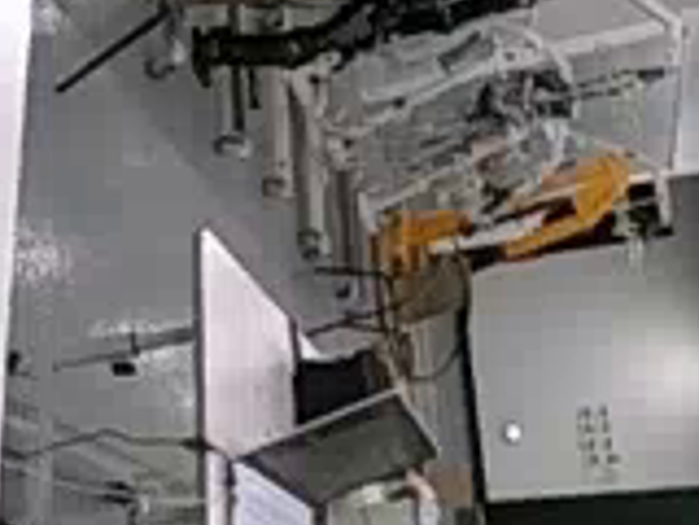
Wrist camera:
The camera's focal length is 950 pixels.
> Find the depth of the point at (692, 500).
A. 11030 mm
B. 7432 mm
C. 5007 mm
B.
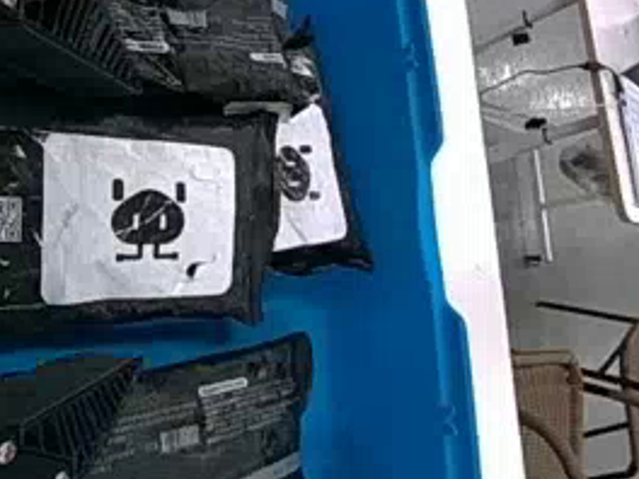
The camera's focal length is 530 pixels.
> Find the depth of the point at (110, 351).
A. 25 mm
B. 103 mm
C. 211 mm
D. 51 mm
C.
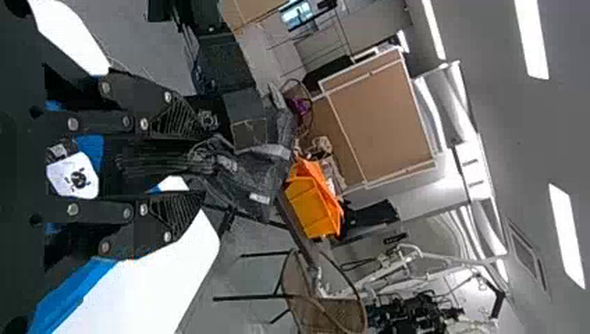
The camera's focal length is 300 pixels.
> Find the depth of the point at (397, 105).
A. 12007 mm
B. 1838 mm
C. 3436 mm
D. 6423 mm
C.
